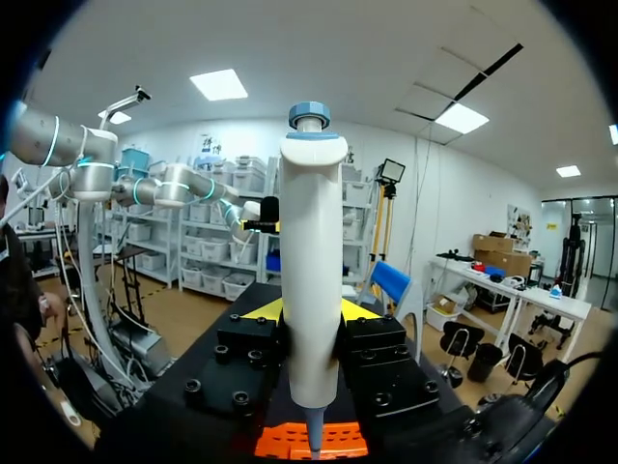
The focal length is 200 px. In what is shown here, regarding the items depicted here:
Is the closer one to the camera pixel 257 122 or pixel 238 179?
pixel 238 179

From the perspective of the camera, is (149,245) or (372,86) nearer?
(372,86)

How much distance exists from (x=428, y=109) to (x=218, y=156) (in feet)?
9.817

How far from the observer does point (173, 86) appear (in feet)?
5.456

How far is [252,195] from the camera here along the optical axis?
221.9cm

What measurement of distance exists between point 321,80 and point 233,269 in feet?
8.379

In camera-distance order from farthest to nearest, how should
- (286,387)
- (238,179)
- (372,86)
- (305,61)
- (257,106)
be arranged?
(257,106) > (238,179) > (372,86) > (305,61) > (286,387)

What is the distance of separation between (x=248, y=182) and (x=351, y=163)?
56.11 inches

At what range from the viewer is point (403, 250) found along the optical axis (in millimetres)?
2725

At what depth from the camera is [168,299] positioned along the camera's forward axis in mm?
1934

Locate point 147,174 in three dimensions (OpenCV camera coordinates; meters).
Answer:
(-2.943, -0.914, 2.637)

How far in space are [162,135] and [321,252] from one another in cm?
418.7

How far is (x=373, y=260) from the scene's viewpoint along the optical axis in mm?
2077

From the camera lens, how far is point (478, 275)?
1.515 metres

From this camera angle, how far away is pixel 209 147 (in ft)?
8.957

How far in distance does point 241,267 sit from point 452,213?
3194mm

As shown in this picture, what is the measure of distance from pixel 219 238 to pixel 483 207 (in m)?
4.422

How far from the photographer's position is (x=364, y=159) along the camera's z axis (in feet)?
8.936

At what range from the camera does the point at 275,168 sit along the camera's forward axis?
222.7 cm

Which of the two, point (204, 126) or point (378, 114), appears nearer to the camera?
point (378, 114)

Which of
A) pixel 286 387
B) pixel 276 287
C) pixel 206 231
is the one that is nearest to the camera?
pixel 286 387

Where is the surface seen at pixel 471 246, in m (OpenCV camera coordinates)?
(2.755, 0.363, 2.744)

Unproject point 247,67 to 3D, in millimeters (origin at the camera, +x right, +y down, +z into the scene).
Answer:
(-681, -1649, 1560)
